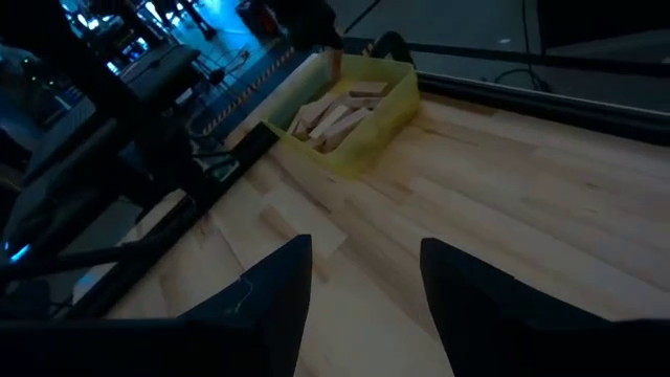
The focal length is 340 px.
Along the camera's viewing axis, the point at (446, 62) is 1998 millimeters out.
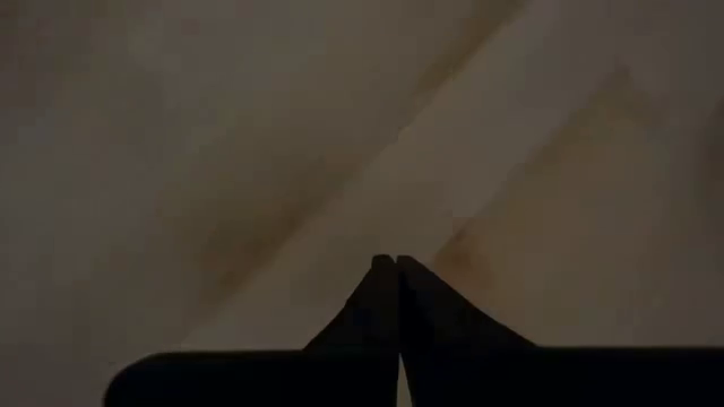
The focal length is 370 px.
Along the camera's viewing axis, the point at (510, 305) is 156 millimeters out.
